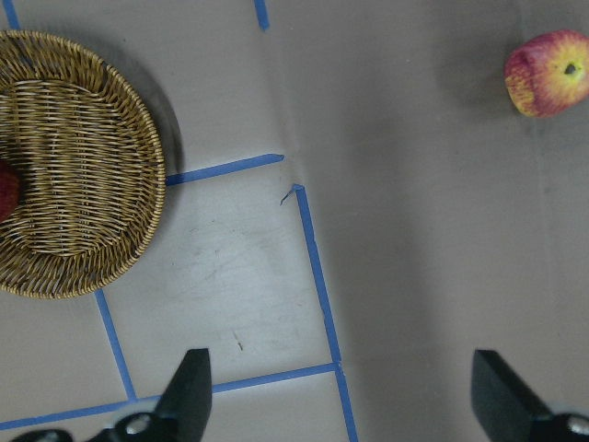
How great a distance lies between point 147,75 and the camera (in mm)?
415

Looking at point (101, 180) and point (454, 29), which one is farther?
point (101, 180)

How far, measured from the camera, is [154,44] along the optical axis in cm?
40.9

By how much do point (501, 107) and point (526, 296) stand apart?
201mm

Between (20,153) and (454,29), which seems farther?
(20,153)

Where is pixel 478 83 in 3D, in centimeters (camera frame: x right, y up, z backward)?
(16.8, 13.1, -41.1)

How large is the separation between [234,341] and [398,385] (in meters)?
0.189

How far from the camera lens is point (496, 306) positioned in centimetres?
45.9

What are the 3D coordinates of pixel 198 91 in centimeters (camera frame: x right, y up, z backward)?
(-10.1, 12.5, -41.7)

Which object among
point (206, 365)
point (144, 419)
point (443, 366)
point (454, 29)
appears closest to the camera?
point (144, 419)

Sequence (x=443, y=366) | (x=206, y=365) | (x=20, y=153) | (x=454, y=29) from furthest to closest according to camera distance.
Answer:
(x=443, y=366) > (x=20, y=153) > (x=454, y=29) > (x=206, y=365)

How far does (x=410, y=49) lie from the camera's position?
405 mm

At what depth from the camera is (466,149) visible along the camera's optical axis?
424 millimetres

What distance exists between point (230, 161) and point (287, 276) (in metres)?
0.134

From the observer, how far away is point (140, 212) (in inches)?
17.10

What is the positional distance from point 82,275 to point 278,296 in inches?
7.88

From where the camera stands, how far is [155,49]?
410 mm

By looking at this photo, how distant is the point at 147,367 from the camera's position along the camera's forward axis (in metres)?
0.483

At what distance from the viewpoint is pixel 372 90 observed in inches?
16.30

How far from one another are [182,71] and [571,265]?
44.2 centimetres

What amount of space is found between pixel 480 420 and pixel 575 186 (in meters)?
0.389

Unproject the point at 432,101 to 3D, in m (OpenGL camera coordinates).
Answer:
(0.125, 0.114, -0.415)

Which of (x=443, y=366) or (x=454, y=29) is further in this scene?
(x=443, y=366)
